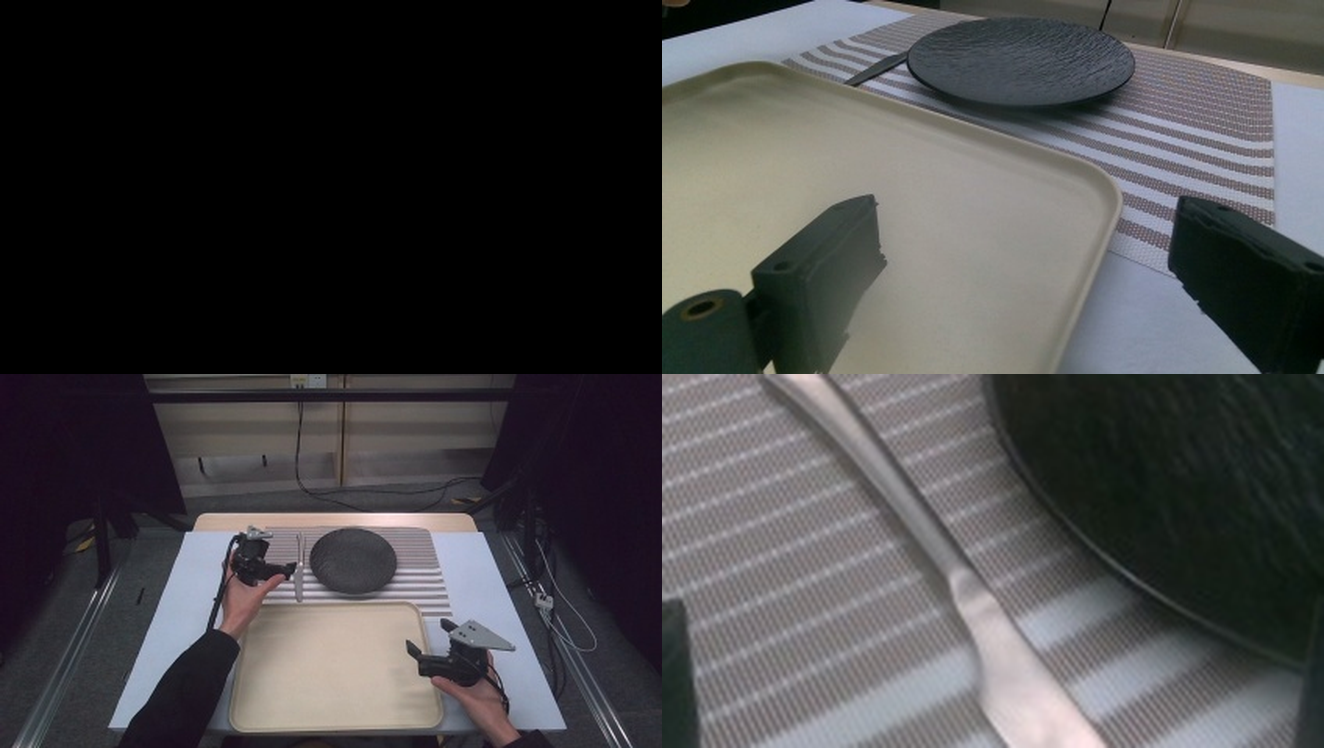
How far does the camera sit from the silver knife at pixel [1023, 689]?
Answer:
19.0 cm.
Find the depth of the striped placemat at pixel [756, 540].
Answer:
21.1 cm.
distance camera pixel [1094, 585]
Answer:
21.4 cm.
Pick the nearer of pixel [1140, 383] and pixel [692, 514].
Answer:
Pixel [692, 514].
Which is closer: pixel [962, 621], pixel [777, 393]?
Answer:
Pixel [962, 621].
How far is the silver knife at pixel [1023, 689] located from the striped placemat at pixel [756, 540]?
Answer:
8.5 cm.
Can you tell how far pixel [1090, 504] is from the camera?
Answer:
20.5 cm.
